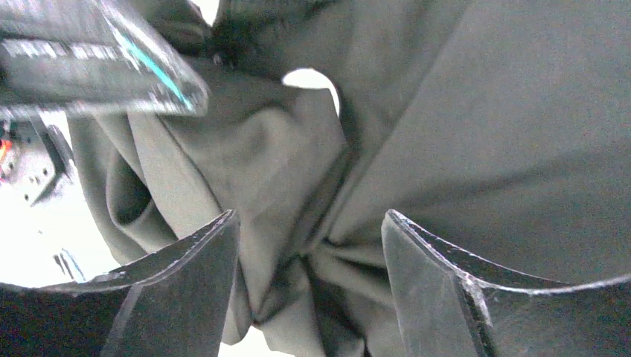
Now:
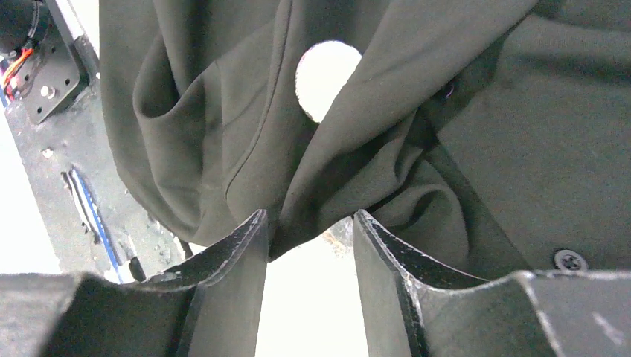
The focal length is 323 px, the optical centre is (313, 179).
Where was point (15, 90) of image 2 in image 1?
[4, 176]
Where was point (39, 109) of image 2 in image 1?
[26, 196]
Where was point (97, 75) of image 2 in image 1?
[71, 162]
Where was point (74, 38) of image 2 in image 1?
[46, 126]
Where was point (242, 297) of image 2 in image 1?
on the gripper
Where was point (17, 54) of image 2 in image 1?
out of view
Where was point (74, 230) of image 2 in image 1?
hidden
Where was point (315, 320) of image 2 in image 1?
out of view
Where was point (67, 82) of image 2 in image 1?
[45, 172]
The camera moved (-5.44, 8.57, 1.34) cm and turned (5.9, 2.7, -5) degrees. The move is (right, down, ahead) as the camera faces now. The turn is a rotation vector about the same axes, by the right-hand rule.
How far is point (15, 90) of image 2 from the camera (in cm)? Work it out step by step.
Match in image 1: (4, 176)
Lens distortion: small
Corrected for the turn = (4, 176) rotated by (-5.9, -2.7, 5) degrees = (-26, 181)
Shift in y = 181 − 90 = 91 px
Pixels from centre = 181 − 179 = 2 px
Depth = (focal length × move down − pixels from centre × move ahead) ÷ shift = (323 × 8.57 − 2 × 1.34) ÷ 91 = (2768.11 − 2.68) ÷ 91 = 2765.43 ÷ 91 = 30.4 cm
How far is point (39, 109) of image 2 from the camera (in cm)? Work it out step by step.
Match in image 1: (26, 196)
Lens distortion: small
Corrected for the turn = (26, 196) rotated by (-5.9, -2.7, 5) degrees = (-7, 204)
Shift in y = 204 − 109 = 95 px
Pixels from centre = 204 − 179 = 25 px
Depth = (focal length × move down − pixels from centre × move ahead) ÷ shift = (323 × 8.57 − 25 × 1.34) ÷ 95 = (2768.11 − 33.5) ÷ 95 = 2734.61 ÷ 95 = 28.8 cm
